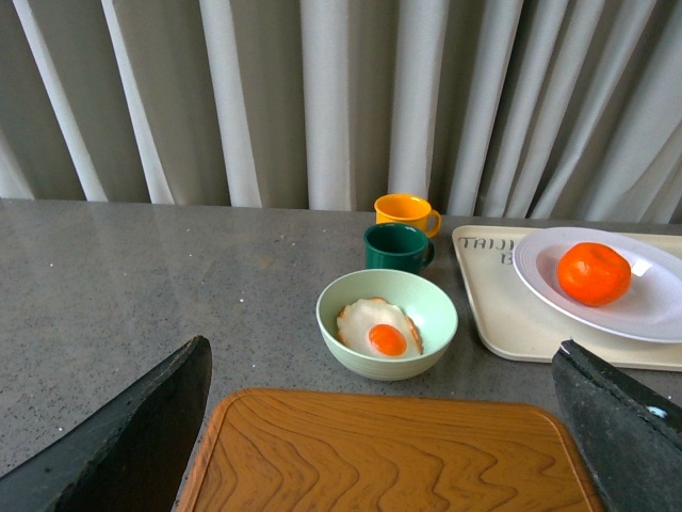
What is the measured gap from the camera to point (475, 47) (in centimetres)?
55.7

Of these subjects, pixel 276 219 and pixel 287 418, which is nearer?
pixel 287 418

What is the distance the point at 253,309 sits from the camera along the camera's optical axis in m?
0.483

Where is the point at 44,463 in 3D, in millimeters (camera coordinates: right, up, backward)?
(-43, -29, -61)

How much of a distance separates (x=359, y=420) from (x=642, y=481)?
29.0cm

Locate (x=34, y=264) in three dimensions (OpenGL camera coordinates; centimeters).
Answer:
(-40.9, -0.2, -56.4)

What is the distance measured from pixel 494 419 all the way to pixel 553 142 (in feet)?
1.432

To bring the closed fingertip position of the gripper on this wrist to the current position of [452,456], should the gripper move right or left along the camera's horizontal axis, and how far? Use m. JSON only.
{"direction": "right", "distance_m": 0.076}

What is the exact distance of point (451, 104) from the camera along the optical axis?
0.617m

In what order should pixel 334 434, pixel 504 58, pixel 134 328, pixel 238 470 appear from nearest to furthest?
1. pixel 238 470
2. pixel 334 434
3. pixel 134 328
4. pixel 504 58

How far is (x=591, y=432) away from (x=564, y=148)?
64.8cm

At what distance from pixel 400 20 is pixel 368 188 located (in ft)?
0.812

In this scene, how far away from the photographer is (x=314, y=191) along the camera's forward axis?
69.6cm

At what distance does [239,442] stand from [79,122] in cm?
55.9

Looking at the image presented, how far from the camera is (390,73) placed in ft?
1.962

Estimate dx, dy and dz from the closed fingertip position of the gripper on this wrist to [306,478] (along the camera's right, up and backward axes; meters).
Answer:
(-0.033, -0.134, -0.203)

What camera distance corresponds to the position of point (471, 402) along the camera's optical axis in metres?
0.366

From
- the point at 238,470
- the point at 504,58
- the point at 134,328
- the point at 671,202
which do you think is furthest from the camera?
the point at 671,202

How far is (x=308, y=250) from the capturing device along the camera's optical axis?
1.950 feet

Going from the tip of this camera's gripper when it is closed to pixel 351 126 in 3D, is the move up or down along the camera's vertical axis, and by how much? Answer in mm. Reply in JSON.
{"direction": "up", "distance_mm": 217}

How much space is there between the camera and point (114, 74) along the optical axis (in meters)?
0.620

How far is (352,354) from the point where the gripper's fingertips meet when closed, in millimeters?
258

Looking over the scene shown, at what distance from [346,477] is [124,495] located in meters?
0.269

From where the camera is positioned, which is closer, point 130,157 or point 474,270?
point 474,270

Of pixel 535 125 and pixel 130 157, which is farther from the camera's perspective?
pixel 130 157

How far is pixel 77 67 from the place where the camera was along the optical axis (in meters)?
0.601

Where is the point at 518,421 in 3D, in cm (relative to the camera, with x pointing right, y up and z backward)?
(14.7, -13.2, -34.9)
